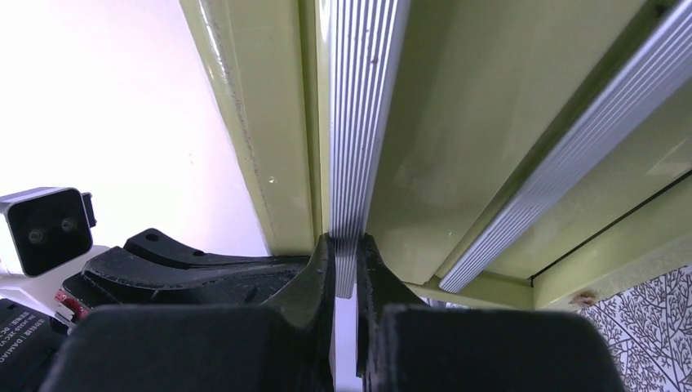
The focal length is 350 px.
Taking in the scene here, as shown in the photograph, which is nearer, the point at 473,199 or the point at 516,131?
the point at 516,131

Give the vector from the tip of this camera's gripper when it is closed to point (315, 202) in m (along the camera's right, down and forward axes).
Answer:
(-0.012, -0.017, -0.015)

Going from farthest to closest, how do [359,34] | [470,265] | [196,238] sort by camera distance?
[196,238] > [470,265] > [359,34]

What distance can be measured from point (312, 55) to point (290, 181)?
51 millimetres

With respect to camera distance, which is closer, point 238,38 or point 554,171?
point 238,38

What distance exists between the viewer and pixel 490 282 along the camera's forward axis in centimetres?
17.2

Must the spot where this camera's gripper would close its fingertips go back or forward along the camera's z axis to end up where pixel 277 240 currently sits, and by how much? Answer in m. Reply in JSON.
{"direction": "forward", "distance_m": 0.020}

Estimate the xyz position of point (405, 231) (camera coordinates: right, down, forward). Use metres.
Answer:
(0.023, 0.013, 0.147)

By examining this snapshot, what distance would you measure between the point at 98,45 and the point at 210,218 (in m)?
0.289

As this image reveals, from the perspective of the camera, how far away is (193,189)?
0.560m

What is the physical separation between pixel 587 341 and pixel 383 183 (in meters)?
0.094

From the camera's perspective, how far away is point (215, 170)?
0.542 metres

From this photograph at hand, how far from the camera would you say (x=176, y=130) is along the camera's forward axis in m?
0.523

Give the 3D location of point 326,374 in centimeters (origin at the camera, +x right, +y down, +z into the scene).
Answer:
(-0.4, 2.9, 5.9)

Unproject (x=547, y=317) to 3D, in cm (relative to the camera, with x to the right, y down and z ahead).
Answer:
(1.9, 1.1, 3.3)

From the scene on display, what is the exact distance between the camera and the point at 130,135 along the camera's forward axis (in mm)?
536

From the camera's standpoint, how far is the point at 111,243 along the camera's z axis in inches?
24.66

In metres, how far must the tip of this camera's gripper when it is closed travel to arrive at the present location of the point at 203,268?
0.100

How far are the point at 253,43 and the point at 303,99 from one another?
0.73 inches

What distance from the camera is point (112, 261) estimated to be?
0.189 m

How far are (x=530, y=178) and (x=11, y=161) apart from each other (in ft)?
2.559

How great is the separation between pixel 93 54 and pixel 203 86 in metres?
0.164

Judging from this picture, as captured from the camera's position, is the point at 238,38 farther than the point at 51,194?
No

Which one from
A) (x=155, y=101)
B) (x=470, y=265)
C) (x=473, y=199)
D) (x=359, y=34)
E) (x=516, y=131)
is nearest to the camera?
(x=359, y=34)

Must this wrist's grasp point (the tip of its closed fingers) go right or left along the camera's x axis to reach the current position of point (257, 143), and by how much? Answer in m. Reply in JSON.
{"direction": "left", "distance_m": 0.027}

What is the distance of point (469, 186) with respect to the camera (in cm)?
12.0

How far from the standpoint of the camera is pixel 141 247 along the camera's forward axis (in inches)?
8.20
